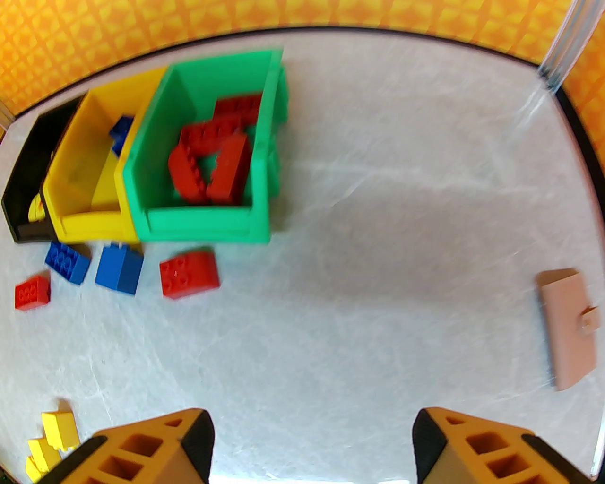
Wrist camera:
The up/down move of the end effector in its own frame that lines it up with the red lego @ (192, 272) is 42 millimeters down.
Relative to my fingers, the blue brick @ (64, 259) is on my left.
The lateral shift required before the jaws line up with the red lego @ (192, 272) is 95 millimeters to the left.
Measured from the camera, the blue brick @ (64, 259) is 264 millimeters away.
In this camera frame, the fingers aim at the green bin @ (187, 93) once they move up.
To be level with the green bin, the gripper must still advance 280 millimeters.
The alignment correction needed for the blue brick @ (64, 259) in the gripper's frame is 261 millimeters to the left and 37 millimeters down.
